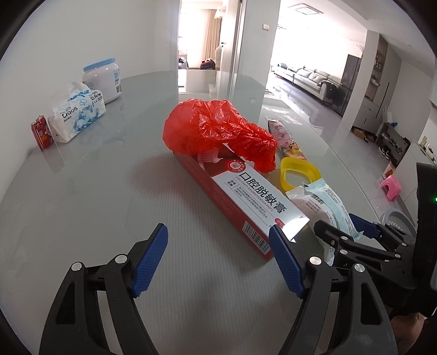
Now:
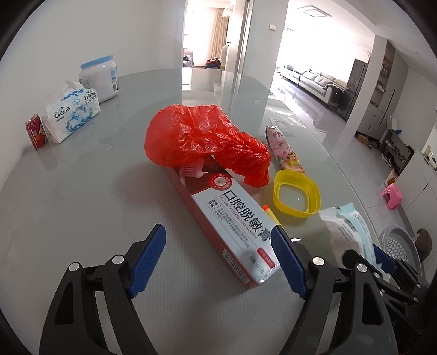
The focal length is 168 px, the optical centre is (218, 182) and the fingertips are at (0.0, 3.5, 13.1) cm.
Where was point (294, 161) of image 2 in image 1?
[296, 149]
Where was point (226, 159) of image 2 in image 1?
[239, 146]
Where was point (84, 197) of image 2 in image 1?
[99, 190]
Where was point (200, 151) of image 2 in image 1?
[218, 138]
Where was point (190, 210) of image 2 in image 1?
[207, 193]
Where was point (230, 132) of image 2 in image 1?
[241, 123]
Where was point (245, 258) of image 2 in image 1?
[265, 227]
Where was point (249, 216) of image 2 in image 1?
[264, 193]
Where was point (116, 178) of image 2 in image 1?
[131, 170]
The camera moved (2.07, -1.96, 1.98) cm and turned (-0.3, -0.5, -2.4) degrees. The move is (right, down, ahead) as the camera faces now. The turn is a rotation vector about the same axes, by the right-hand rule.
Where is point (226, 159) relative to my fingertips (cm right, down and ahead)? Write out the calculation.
In image 1: (239, 146)
Lens distortion: small
Without the rotation = (239, 146) rotated by (0.3, 0.5, 2.4) degrees = (242, 146)
Shift in x = 242 - 226 = 16 px
Pixels from centre = 242 - 218 = 24 px
Depth = (focal length * move right - pixels from centre * move ahead) / shift = (168 * 2.07 - 24 * 1.98) / 16 = (347.76 - 47.52) / 16 = 300.24 / 16 = 18.8 cm
Right of the camera = (x - centre x) * depth / focal length = (226 - 218) * 18.8 / 168 = 0.9 cm
Down from the camera = (y - centre y) * depth / focal length = (159 - 182) * 18.8 / 168 = -2.6 cm
Offset = (right, down, depth) - fingertips = (0.9, -2.6, 18.8) - (0.0, 3.5, 13.1) = (0.9, -6.1, 5.7) cm
Would the fingertips close on that exact spot? no
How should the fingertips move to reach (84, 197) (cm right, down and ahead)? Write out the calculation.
In image 1: (99, 190)
Lens distortion: too large to triangulate
Depth: about 18.2 cm
Right of the camera: about -19.1 cm
Down from the camera: about 2.1 cm
Offset = (right, down, depth) - fingertips = (-19.1, 2.1, 18.2) - (0.0, 3.5, 13.1) = (-19.1, -1.4, 5.1) cm
Would the fingertips close on that exact spot? no
